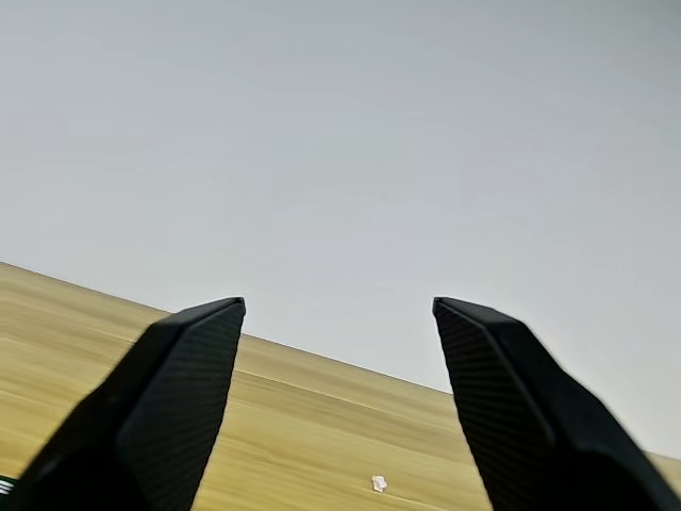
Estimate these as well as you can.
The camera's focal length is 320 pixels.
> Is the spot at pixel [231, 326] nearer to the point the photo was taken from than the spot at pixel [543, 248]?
yep
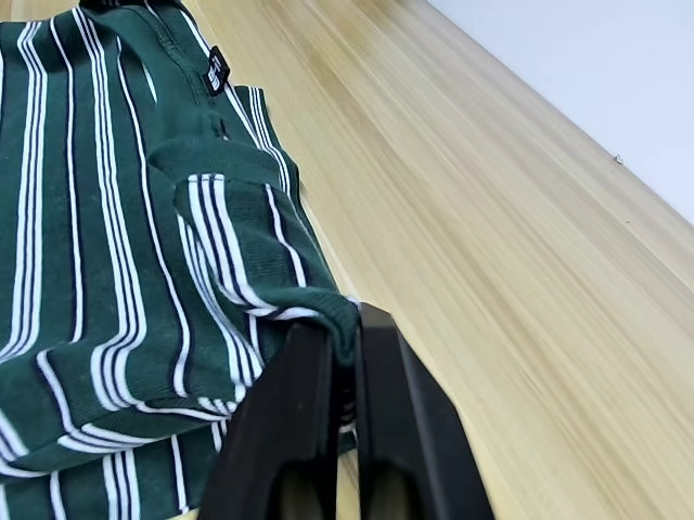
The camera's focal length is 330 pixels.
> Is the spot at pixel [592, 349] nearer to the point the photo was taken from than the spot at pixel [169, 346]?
nope
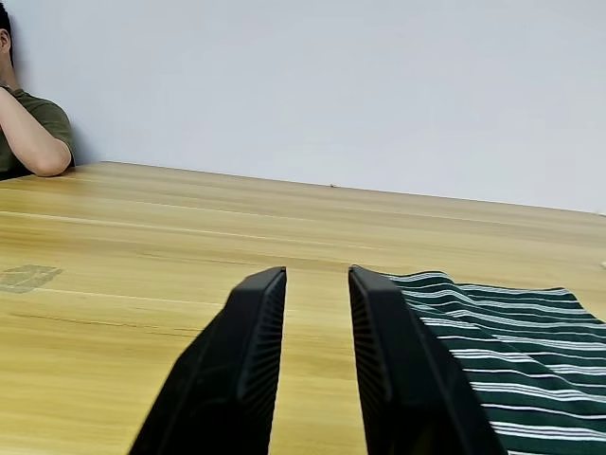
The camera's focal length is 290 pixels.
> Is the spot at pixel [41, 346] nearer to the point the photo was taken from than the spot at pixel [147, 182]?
yep
